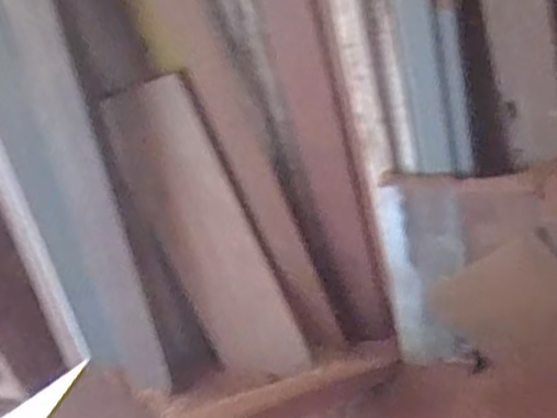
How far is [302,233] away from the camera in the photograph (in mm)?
1470

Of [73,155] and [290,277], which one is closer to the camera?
[73,155]

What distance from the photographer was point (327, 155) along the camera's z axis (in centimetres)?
138.0

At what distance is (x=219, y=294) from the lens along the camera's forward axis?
1.55 m

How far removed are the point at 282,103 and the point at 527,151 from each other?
450 millimetres

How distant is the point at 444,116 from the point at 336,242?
0.34 metres

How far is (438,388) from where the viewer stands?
1.45 m

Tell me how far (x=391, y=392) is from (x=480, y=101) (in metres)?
0.58

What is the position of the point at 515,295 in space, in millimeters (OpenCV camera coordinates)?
(439, 160, 1355)

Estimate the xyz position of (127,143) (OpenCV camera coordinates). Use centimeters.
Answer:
(-28.3, -12.3, 140.3)

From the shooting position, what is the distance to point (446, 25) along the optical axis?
1264mm

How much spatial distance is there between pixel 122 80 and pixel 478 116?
0.66 metres

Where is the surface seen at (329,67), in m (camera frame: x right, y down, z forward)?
(0.087, -0.243, 1.272)

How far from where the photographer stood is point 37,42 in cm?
122.6

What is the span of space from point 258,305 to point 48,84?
1.973ft

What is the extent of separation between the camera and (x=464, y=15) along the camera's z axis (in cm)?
125.6

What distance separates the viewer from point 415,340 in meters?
1.50

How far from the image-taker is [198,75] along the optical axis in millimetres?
1300

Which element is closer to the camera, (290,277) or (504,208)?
(504,208)

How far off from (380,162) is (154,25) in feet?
1.53

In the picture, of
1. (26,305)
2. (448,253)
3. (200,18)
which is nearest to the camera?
(200,18)

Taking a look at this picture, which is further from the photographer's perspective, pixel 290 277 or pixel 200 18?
pixel 290 277

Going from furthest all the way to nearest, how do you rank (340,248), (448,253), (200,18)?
(340,248), (448,253), (200,18)
